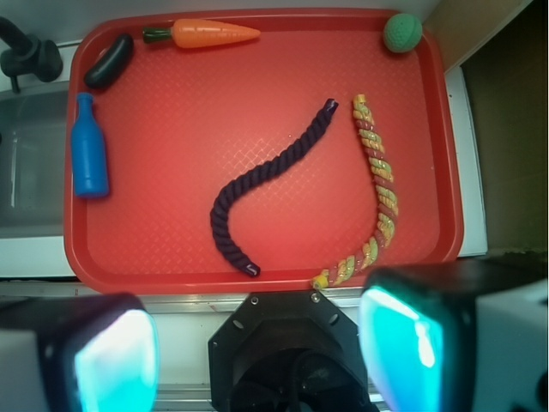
1. Where in the image can you see a red tray?
[171, 249]
2. what depth is the surface at [392, 171] at
(in centimeters) No need to be exact.
30 cm
3. Is there a dark green cucumber in view? Write 1 for yes and 0 for no.
1
4. Measure the orange carrot at pixel [210, 34] to the surface at [185, 154], straight line. (in centimeters) No need to be exact.
13 cm
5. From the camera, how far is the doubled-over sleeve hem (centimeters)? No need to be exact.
doubled-over sleeve hem not found
6. Tell me the distance between the surface at [468, 163] and the surface at [45, 155]. (in centimeters) No need to be exact.
48 cm
7. From this vantage point, how far off is the green ball (centimeters)? No need to be exact.
29 cm
